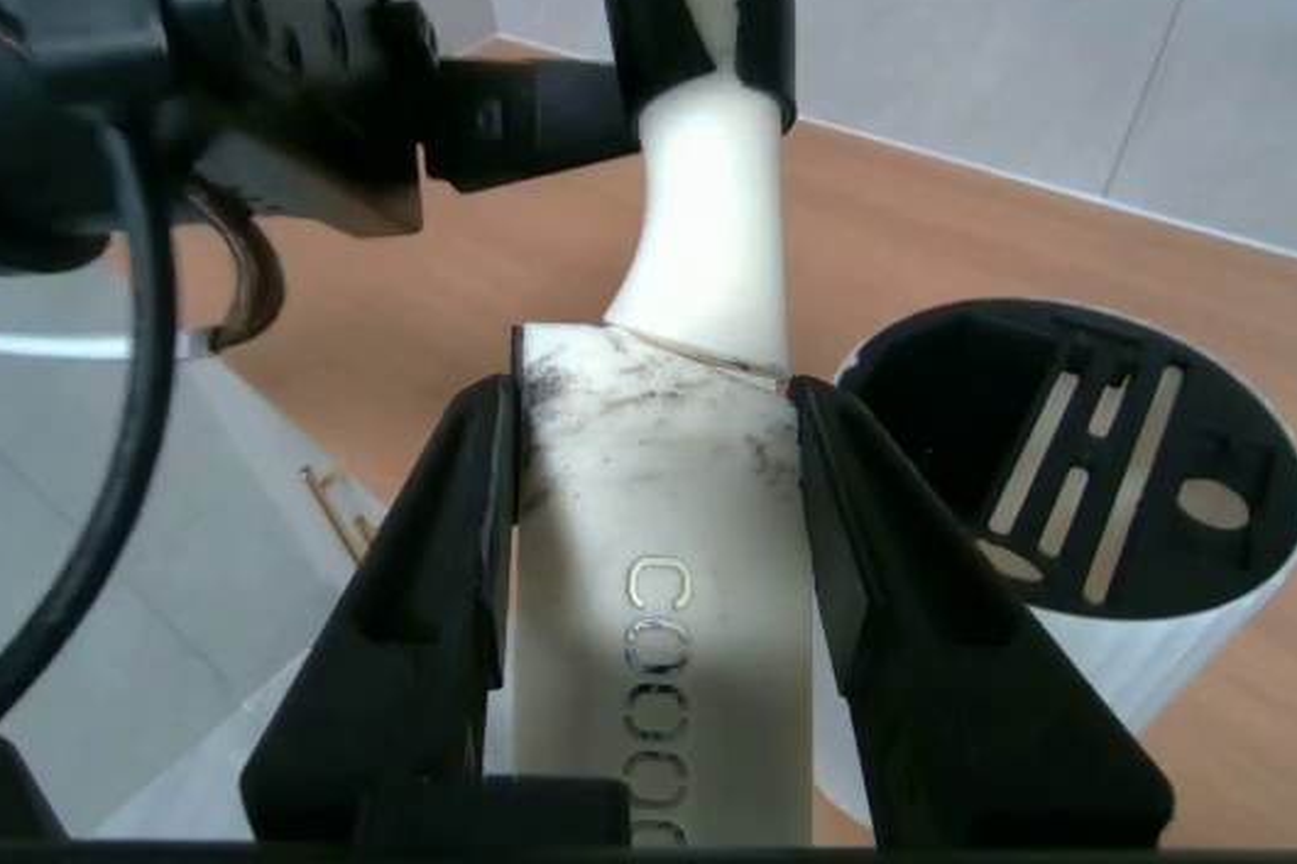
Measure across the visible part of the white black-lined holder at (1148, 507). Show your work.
Real size: about 13.6 cm
Edge pixels: (975, 301), (1244, 621)
Apparent size = sqrt((1244 - 975)^2 + (621 - 301)^2) = 418 px
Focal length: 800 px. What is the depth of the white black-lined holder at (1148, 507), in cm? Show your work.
Distance from the camera = focal length * real size / apparent size = 800 * 13.6 / 418 = 26.0 cm
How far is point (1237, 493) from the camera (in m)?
0.244
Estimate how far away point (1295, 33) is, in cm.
53.0
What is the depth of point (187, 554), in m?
1.098
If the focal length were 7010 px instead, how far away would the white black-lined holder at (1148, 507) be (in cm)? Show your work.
Distance from the camera = focal length * real size / apparent size = 7010 * 13.6 / 418 = 228.1 cm
